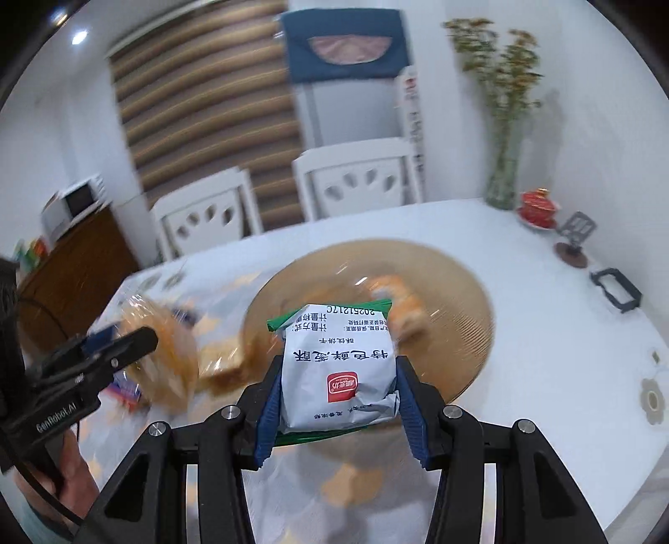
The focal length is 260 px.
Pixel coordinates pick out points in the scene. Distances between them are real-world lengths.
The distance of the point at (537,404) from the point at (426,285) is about 0.208 m.
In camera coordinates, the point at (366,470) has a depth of 0.198 m.
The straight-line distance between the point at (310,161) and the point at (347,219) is 0.216 m.
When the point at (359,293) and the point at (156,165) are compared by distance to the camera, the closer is the point at (359,293).
